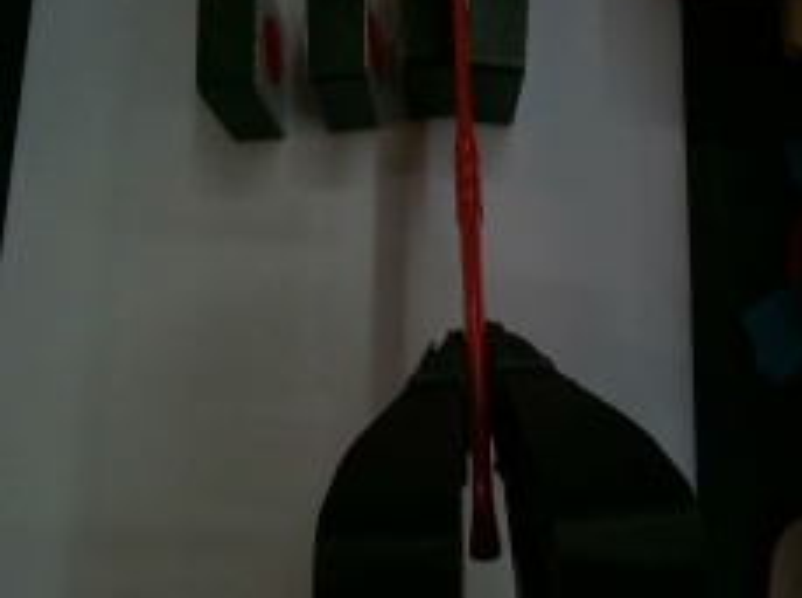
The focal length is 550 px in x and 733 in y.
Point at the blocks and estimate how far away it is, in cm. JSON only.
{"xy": [344, 36], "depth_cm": 16.1}
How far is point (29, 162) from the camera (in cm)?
18.9
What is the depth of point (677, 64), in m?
0.20
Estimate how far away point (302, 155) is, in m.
0.19
